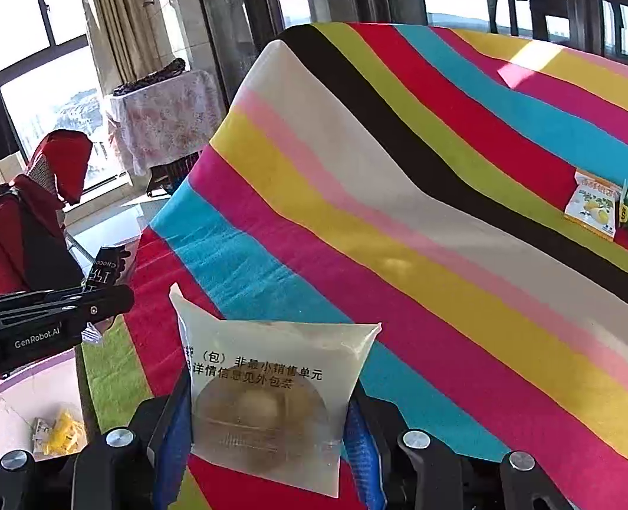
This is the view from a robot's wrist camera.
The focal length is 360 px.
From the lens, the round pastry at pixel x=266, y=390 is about 10 cm away.
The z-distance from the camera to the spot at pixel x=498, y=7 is 131 cm.
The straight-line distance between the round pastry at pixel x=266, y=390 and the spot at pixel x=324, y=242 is 22 cm.
